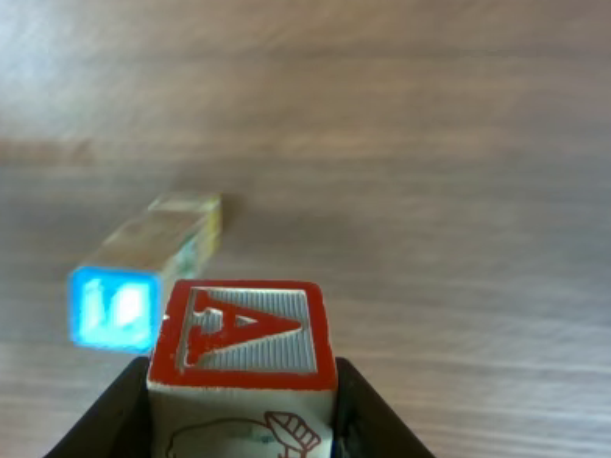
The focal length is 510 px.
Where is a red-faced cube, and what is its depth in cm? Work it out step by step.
Location: (242, 376)
Opposite edges: (148, 379), (335, 379)
Span in pixels = 335 - 148 = 187 px
True span ≈ 3.0 cm
Distance = focal length · true span / span in pixels = 510 · 3.0 / 187 = 8.2 cm
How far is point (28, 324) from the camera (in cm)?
33.0
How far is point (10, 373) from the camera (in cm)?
34.2
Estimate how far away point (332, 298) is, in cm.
29.5
